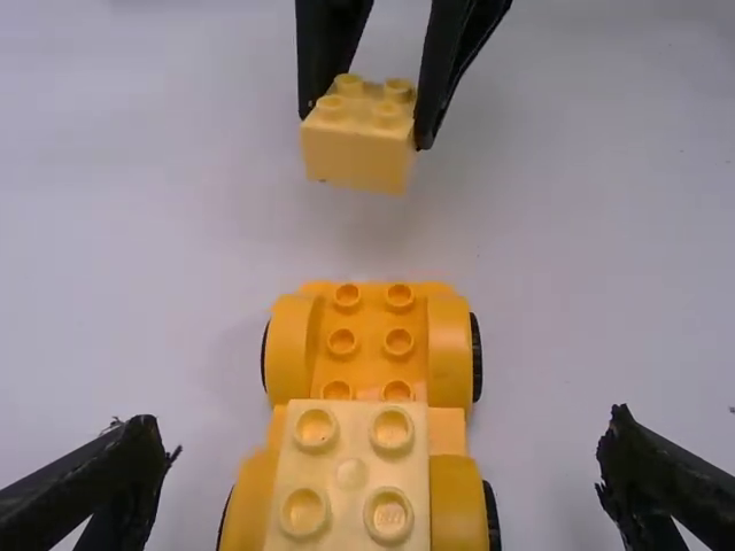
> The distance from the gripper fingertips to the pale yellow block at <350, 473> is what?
9 mm
